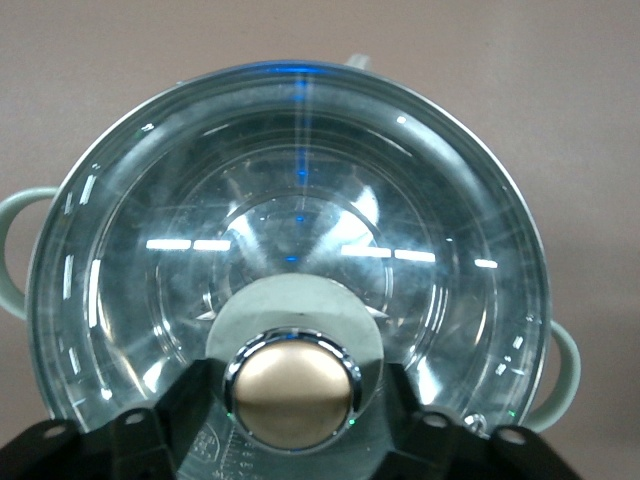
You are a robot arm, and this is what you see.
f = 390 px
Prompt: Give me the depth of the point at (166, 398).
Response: 4.8in.

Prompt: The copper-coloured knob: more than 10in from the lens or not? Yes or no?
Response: No.

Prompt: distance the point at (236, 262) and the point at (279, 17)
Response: 7.7in.

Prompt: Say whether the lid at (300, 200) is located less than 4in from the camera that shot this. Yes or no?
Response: No.

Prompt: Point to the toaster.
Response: This photo doesn't show any toaster.

